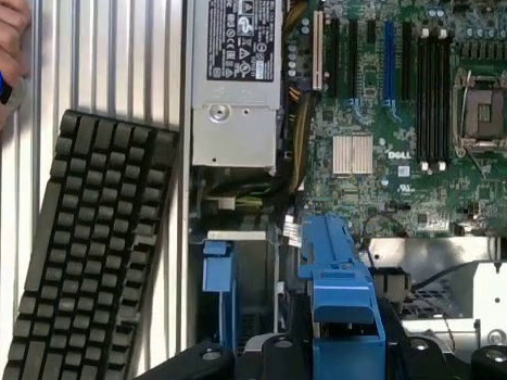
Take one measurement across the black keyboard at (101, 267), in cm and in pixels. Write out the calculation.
Physical size ≈ 12.1 cm
Endpoints: (31, 252), (148, 278)
Apparent size = √((148 − 31)² + (278 − 252)²) = 120 px
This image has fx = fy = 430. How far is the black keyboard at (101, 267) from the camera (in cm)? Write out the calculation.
Distance from the camera = focal length × physical size ÷ apparent size = 430 × 12.1 ÷ 120 = 43.4 cm
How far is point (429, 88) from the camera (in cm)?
48.5
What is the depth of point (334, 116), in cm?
47.6
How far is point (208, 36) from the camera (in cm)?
31.9
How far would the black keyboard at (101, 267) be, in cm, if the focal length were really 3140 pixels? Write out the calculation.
Distance from the camera = focal length × physical size ÷ apparent size = 3140 × 12.1 ÷ 120 = 316.6 cm
